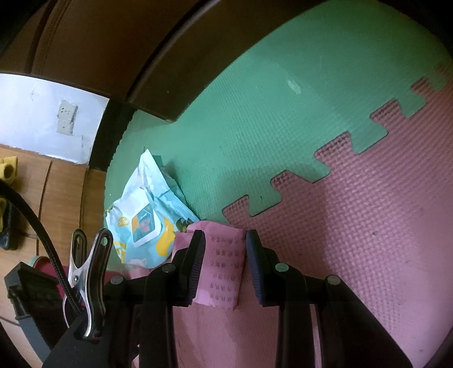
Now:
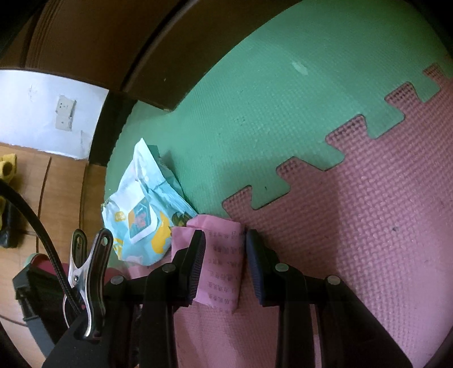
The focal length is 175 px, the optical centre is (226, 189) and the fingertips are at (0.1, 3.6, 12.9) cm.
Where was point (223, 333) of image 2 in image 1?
[223, 332]
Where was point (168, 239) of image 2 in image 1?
[172, 243]
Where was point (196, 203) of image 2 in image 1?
[198, 210]
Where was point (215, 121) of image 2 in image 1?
[216, 134]
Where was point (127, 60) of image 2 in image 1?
[132, 71]
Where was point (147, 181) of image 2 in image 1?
[152, 189]
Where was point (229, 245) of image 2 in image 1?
[229, 248]
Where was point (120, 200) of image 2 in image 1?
[124, 206]
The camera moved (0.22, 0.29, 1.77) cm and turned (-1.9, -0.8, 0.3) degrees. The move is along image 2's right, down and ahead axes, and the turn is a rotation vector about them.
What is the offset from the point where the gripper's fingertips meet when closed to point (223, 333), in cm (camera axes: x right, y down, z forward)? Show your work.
Match in image 1: (223, 332)
Lens distortion: too large to triangulate
Estimated depth: about 13.1 cm
Right of the camera: about -0.4 cm
Down from the camera: about 14.5 cm
Offset = (right, down, depth) - fingertips = (-0.4, 14.5, 13.1) - (0.1, 3.6, 12.9) = (-0.5, 10.9, 0.2) cm
If I closed now, would that point be between the fingertips? no
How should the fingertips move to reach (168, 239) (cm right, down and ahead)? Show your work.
Match in image 1: (172, 243)
Lens distortion: small
Without the rotation = (172, 243) rotated by (1.9, 0.8, -0.3) degrees = (175, 237)
Parallax in x = 175 - 168 = 7 px, too small to triangulate
Estimated depth: about 16.7 cm
Right of the camera: about -6.0 cm
Down from the camera: about 5.1 cm
Offset = (right, down, depth) - fingertips = (-6.0, 5.1, 16.7) - (0.1, 3.6, 12.9) = (-6.1, 1.5, 3.8) cm
If I closed now, would that point be between the fingertips? no
